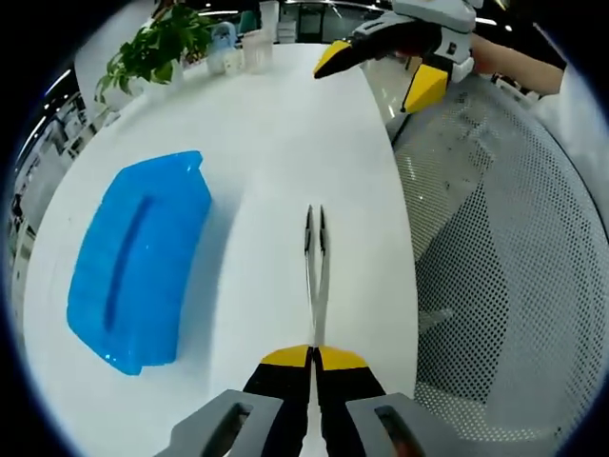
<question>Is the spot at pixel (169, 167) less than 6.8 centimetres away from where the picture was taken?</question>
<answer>No.</answer>
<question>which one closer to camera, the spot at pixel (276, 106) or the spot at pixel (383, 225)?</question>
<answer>The spot at pixel (383, 225).</answer>
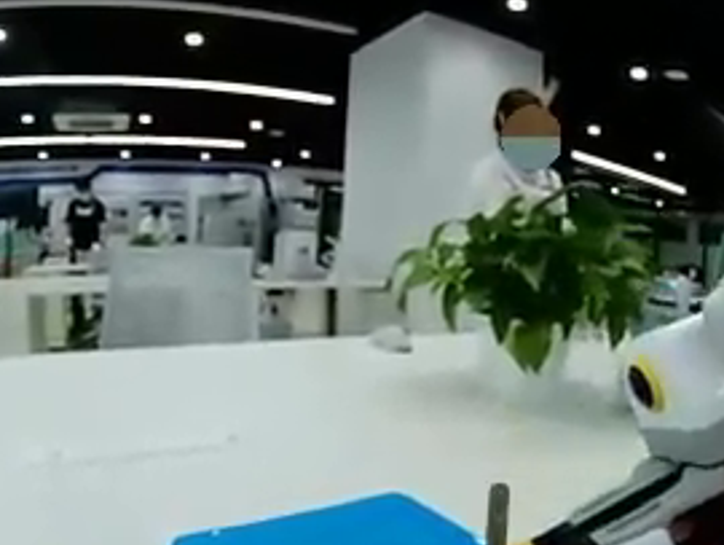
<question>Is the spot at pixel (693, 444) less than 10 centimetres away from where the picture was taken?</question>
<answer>No.</answer>
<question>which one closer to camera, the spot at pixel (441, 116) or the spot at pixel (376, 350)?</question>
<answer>The spot at pixel (376, 350).</answer>
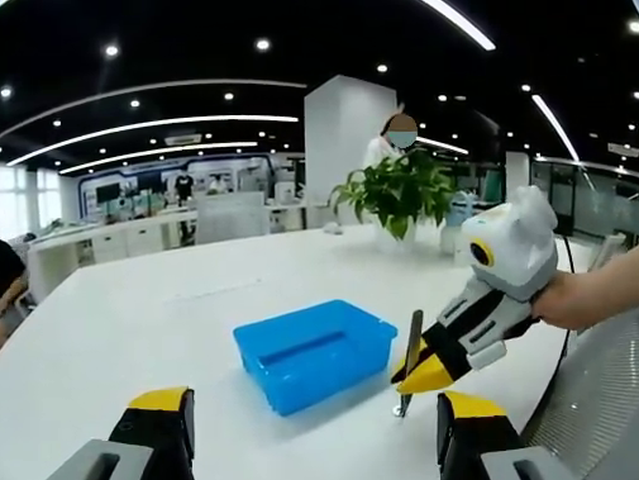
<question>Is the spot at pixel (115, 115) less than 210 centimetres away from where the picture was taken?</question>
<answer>No.</answer>
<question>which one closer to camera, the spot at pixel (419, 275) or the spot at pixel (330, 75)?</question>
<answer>The spot at pixel (419, 275).</answer>
